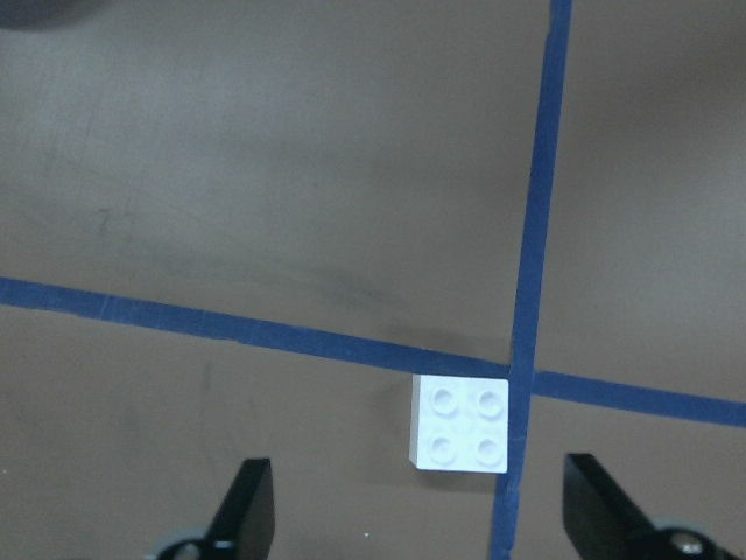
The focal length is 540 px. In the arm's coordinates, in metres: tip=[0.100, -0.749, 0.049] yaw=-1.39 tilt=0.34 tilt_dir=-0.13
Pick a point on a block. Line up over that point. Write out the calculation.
Block: pixel (459, 413)
Spot straight below the gripper: (395, 458)
Gap right in the image ~ 0.020 m
Gap up in the image ~ 0.017 m
Image right, in the arm's axes = (cos(yaw), sin(yaw)) = (cos(-1.39), sin(-1.39)) = (0.180, -0.984)
Image up, in the arm's axes = (-sin(yaw), cos(yaw)) = (0.984, 0.180)
Move = gap right * image right + gap up * image up = 0.020 * (0.180, -0.984) + 0.017 * (0.984, 0.180) = (0.020, -0.017) m
New position = tip + move = (0.100, -0.749) + (0.020, -0.017) = (0.120, -0.766) m
Distance to move = sqrt(0.020**2 + (-0.017)**2) = 0.026 m
Lined up already (within 0.02 m)? 0.026 >= 0.02, so no
